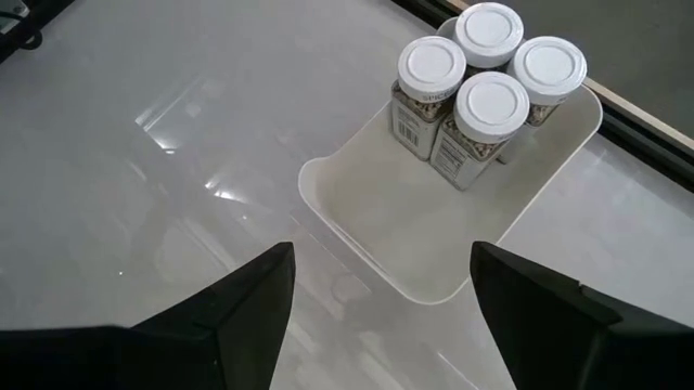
Input: Camera view: the white-lidded jar near (488,117) left or right of the gripper?
Output: Right
Input: Camera view: the white tray near (410,222) left or right of the gripper?
Output: Right
Input: What depth would a depth sensor at the camera report for the white tray near (410,222)?
Output: 32.1 centimetres
Input: Would the hand remain short of the white-lidded jar near (488,117) following a 6 centimetres forward move along its axis?
Output: Yes
Input: What is the up/down distance the TCP must travel in the tool frame to align with the white-lidded jar near (488,117)?
Output: 2.5 centimetres up
